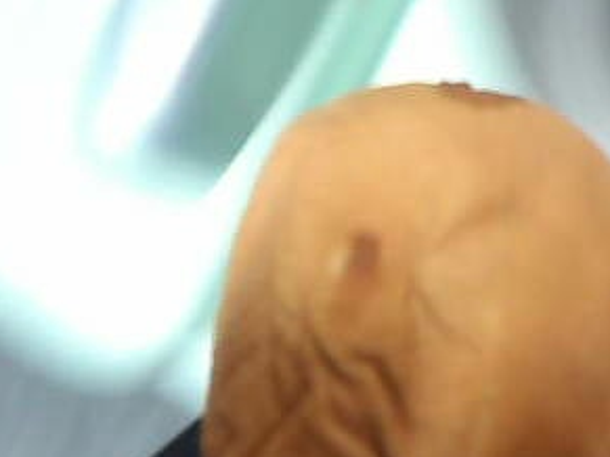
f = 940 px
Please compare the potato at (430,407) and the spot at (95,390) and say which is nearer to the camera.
The potato at (430,407), it seems.
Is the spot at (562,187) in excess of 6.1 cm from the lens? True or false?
true
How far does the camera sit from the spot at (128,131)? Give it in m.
0.20 m, roughly.
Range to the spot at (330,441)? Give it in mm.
85 mm.
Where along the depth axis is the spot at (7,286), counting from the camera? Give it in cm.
Maybe 25 cm.
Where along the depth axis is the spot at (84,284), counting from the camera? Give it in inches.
Roughly 9 in.
